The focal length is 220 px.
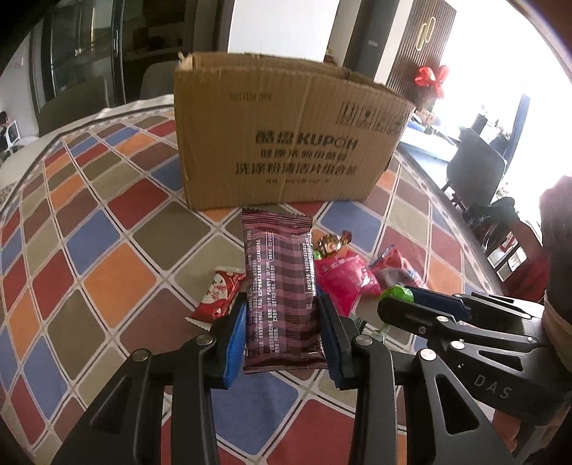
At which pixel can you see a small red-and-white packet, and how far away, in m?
(218, 297), 0.156 m

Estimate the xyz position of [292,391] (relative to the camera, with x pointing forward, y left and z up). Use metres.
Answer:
(0.139, -0.007, -0.112)

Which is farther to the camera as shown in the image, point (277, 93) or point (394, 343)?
point (394, 343)

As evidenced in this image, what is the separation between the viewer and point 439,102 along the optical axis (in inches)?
70.03

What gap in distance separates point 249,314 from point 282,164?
14.8 cm

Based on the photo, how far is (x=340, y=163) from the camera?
217 millimetres

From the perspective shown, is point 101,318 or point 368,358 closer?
point 368,358

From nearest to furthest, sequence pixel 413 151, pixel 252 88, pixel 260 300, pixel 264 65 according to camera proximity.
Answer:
pixel 260 300, pixel 252 88, pixel 264 65, pixel 413 151

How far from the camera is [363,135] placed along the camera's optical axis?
0.625 ft

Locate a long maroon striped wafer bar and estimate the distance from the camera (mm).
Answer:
(279, 283), 118 mm

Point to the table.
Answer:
(89, 229)

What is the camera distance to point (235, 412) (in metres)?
0.123

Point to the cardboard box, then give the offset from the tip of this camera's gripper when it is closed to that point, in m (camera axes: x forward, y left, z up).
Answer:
(286, 143), offset (0.052, -0.003, 0.124)

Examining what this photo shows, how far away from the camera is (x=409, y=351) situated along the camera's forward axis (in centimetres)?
16.8

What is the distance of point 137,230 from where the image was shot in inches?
7.80

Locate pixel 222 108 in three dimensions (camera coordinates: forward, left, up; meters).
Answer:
(0.140, 0.046, 0.103)

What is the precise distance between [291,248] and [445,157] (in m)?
3.333

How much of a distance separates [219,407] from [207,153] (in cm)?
20.3

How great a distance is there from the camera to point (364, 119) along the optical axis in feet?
0.572

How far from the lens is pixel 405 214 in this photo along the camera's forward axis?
290 mm

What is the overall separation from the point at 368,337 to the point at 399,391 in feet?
0.424
